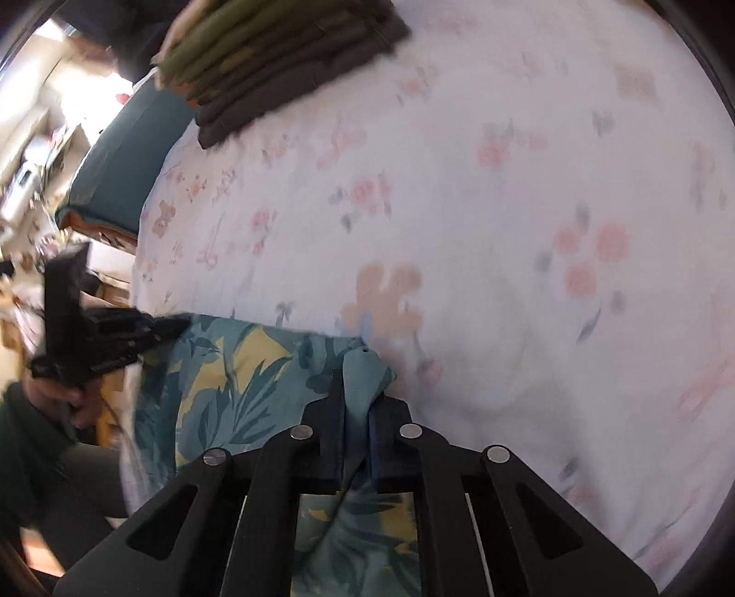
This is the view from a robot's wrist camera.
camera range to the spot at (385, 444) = 8cm
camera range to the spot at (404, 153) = 15cm
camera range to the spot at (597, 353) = 8cm
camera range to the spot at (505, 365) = 10cm
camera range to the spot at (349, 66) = 21cm
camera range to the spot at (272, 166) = 23cm
